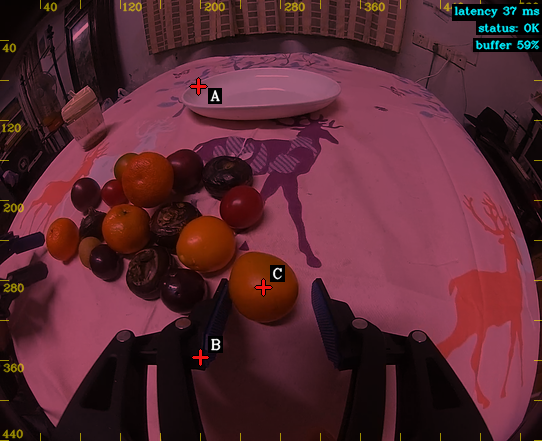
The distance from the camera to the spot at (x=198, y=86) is 30.1 centimeters.
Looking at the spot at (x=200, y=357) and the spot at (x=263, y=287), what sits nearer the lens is the spot at (x=200, y=357).
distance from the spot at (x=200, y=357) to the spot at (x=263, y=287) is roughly 4.7 centimeters
